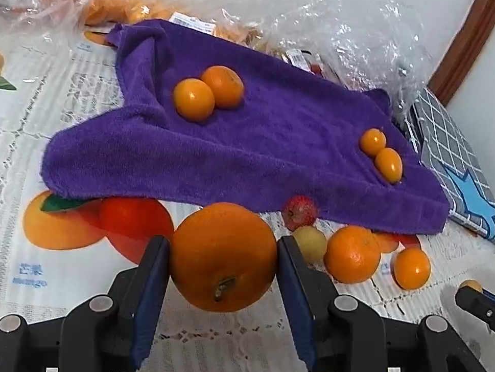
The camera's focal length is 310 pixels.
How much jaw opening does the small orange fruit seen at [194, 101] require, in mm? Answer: 32
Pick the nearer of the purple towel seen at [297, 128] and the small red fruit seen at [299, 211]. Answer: small red fruit
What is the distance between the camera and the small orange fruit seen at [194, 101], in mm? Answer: 236
